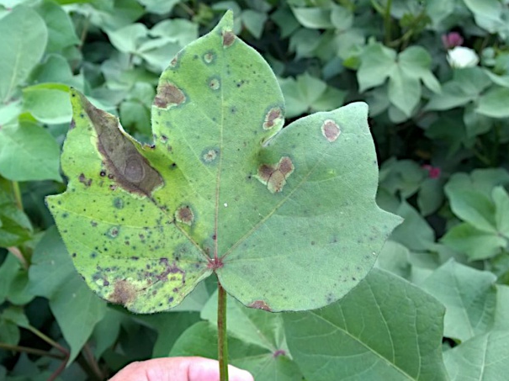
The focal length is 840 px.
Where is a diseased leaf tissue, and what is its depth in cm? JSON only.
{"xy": [221, 191], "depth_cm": 30.4}
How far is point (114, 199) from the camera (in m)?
0.297
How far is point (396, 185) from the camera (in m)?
0.679
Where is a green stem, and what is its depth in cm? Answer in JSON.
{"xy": [11, 347], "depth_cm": 51.6}
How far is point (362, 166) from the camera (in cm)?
29.3
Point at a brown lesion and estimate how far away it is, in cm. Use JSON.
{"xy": [122, 155], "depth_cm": 30.0}
